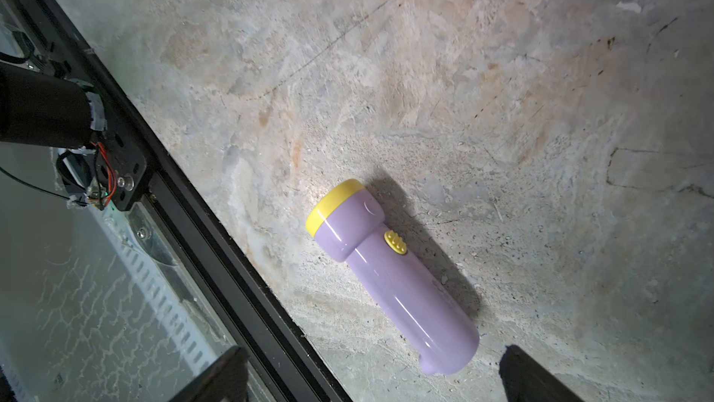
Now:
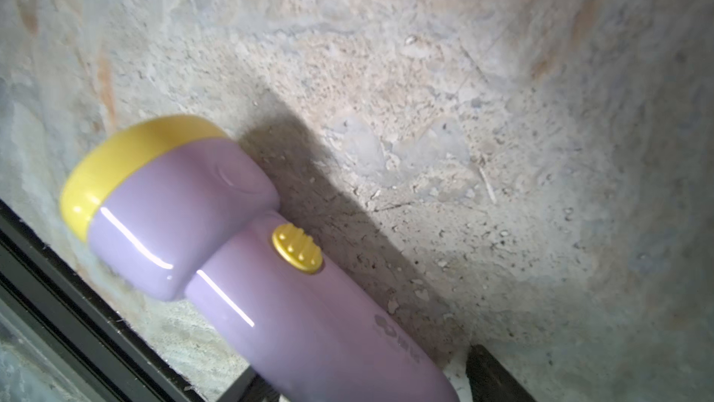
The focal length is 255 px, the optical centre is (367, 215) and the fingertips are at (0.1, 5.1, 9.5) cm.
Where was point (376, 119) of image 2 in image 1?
[441, 177]
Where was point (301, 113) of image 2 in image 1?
[402, 172]
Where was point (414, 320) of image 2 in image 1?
[456, 288]
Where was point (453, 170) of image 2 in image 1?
[480, 204]
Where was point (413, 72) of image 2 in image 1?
[461, 157]
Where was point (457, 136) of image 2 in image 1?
[482, 187]
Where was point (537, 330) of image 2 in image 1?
[528, 295]
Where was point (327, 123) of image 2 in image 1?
[415, 178]
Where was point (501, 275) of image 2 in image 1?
[506, 261]
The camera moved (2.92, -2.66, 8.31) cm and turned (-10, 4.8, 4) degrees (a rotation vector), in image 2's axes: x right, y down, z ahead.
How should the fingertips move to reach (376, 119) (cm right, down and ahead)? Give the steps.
Match in image 1: (441, 177)
Lens distortion: small
Without the rotation = (441, 177) rotated by (10, -4.8, -4) degrees = (417, 127)
Shift in x = 417 - 376 = 41 px
Pixels from centre = 417 - 367 = 50 px
Depth = (focal length · move right - pixels from centre · move ahead) / shift = (255 · 2.92 - 50 · 8.31) / 41 = (744.6 - 415.5) / 41 = 329.1 / 41 = 8.0 cm
Right of the camera ≈ 0.3 cm
Down from the camera ≈ -2.8 cm
From the fingertips = (right, down, depth) - fingertips = (0.3, -2.8, 8.0) - (0.1, 5.1, 9.5) = (0.2, -7.9, -1.5) cm
Would closing now pinch that exact spot? no
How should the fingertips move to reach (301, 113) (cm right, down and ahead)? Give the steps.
Match in image 1: (402, 172)
Lens distortion: small
Without the rotation = (402, 172) rotated by (10, -4.8, -4) degrees = (377, 123)
Shift in x = 377 - 301 = 76 px
Pixels from centre = 377 - 367 = 10 px
Depth = (focal length · move right - pixels from centre · move ahead) / shift = (255 · 2.92 - 10 · 8.31) / 76 = (744.6 - 83.1) / 76 = 661.5 / 76 = 8.7 cm
Right of the camera ≈ -2.3 cm
Down from the camera ≈ -3.3 cm
From the fingertips = (right, down, depth) - fingertips = (-2.3, -3.3, 8.7) - (0.1, 5.1, 9.5) = (-2.4, -8.4, -0.8) cm
Would closing now pinch that exact spot? no
